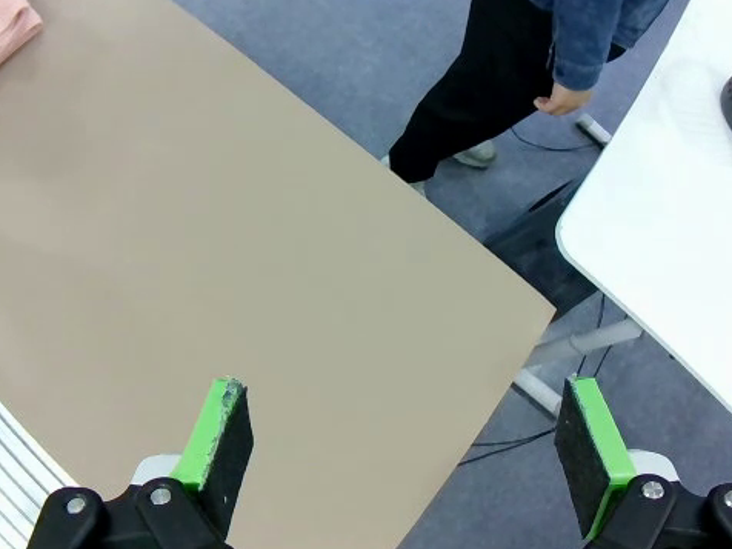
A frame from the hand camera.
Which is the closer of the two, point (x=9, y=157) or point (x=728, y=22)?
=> Point (x=9, y=157).
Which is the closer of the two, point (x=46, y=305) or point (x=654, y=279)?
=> Point (x=46, y=305).
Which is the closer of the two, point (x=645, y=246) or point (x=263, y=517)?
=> Point (x=263, y=517).
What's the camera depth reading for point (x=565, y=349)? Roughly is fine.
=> 1226 mm.
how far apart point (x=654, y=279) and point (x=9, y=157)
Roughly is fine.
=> 1021 mm.
